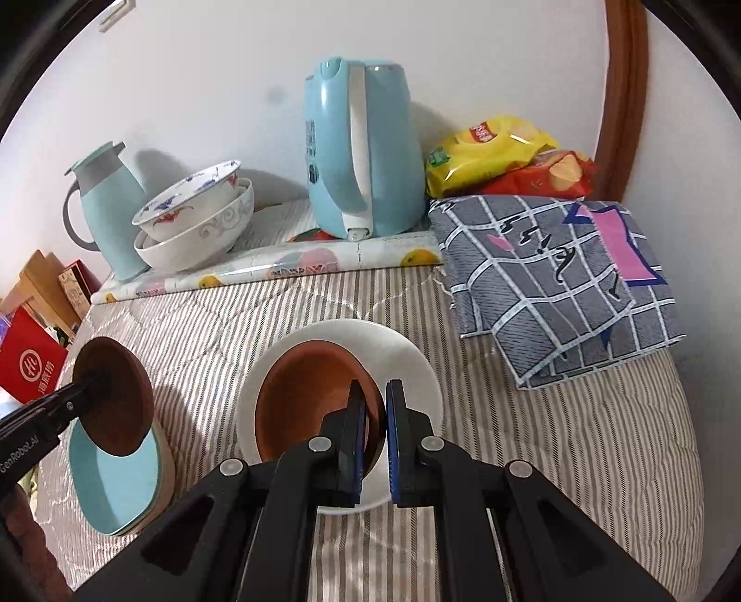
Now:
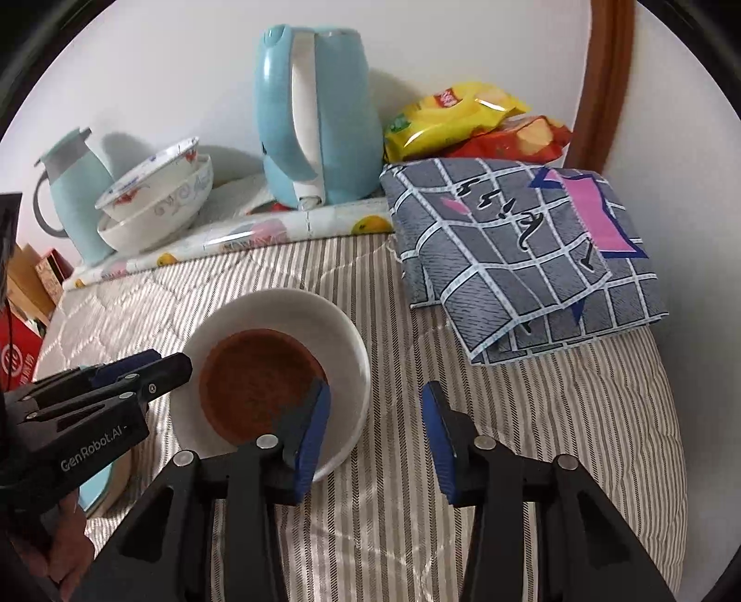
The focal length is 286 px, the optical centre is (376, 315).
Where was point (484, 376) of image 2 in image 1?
[527, 398]
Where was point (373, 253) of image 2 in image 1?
[421, 285]
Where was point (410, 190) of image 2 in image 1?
[460, 228]
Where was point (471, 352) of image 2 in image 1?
[520, 378]
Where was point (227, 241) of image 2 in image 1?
[276, 268]
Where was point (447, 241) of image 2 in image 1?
[497, 278]
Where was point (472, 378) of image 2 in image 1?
[517, 400]
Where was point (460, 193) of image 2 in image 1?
[503, 230]
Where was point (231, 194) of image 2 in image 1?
[271, 219]
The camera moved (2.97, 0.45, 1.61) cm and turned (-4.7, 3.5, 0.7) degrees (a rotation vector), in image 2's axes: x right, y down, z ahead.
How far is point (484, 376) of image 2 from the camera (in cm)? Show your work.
Match in image 1: (527, 398)
Lens distortion: too large to triangulate
Depth ≈ 19.2 cm
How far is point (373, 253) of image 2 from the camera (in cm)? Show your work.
Match in image 1: (421, 285)
Lens distortion: small
Without the rotation = (421, 285) rotated by (4.7, -3.5, -0.7) degrees = (403, 261)
Shift in x = 403 - 373 = 30 px
Pixels from centre = 403 - 376 = 27 px
Depth = (focal length · move right - pixels from centre · move ahead) / shift = (286 · 2.97 - 27 · 1.61) / 30 = (849.42 - 43.47) / 30 = 805.95 / 30 = 26.9 cm
